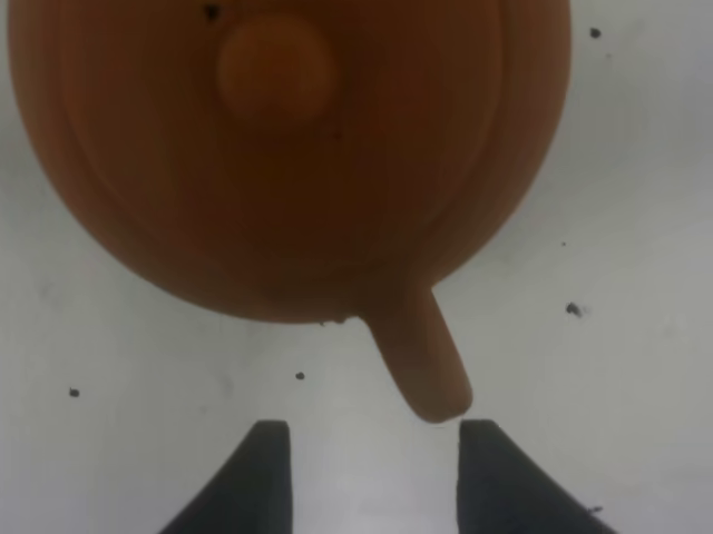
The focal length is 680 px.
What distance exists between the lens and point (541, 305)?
0.588 feet

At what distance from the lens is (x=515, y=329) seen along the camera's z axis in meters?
0.18

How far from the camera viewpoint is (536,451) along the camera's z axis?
0.641 ft

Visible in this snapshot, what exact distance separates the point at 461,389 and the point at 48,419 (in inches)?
4.60

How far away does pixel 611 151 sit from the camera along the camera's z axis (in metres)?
0.16

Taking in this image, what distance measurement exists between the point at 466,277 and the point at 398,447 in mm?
56

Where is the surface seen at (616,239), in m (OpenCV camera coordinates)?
(0.066, -0.006, 0.172)

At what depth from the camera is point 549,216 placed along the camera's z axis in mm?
170

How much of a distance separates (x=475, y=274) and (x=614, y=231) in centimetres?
3.6

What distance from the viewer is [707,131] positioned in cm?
16.2

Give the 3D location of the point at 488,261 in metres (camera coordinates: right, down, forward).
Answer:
(0.034, -0.001, 0.175)

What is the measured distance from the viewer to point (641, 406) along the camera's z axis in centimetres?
19.0

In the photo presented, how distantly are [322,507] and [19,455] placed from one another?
8.9 cm

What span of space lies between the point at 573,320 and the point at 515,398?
1.09 inches

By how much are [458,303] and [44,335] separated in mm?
111

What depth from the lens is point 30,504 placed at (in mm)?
206

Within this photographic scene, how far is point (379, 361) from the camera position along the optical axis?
18.5 centimetres

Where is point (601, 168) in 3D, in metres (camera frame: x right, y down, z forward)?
(0.060, -0.023, 0.166)
